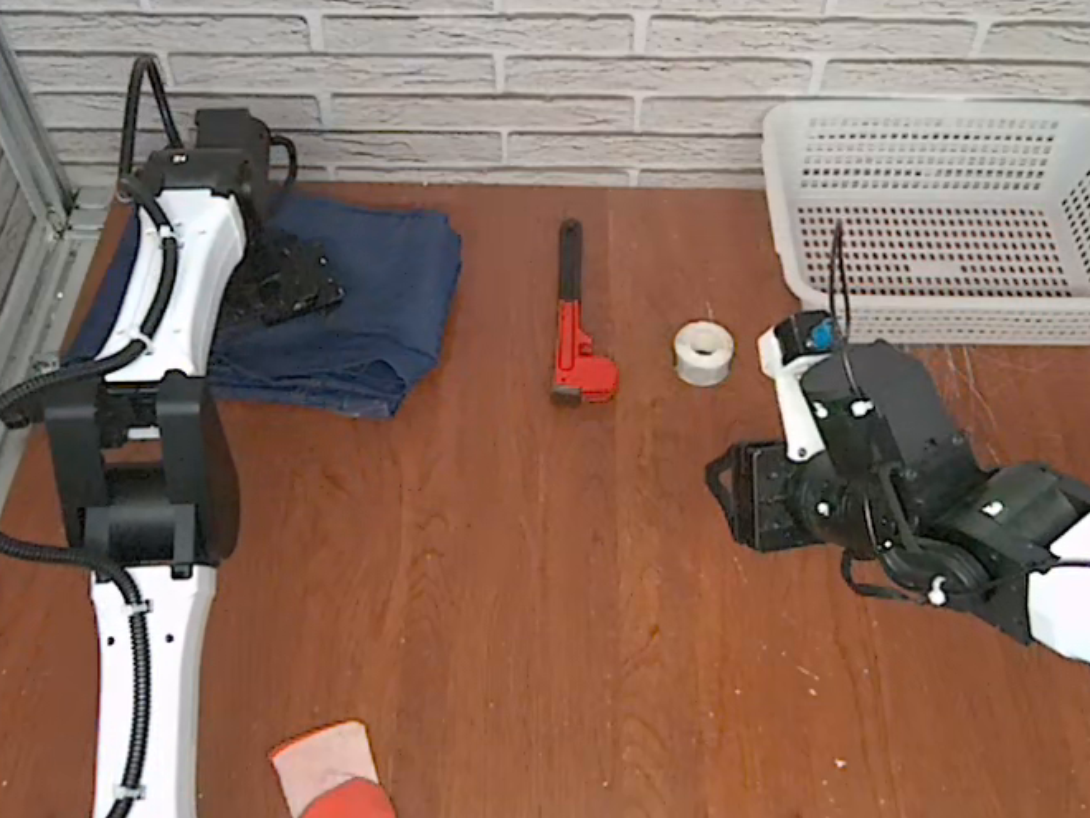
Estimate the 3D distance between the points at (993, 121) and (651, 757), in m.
0.716
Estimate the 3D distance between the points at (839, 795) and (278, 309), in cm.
58.7
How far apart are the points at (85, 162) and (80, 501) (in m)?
0.635
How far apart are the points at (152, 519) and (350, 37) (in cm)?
57.1
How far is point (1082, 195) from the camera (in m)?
1.204
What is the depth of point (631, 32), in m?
1.134
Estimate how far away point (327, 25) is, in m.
1.129
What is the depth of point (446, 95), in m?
1.188
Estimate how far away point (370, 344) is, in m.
1.066
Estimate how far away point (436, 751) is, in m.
0.881
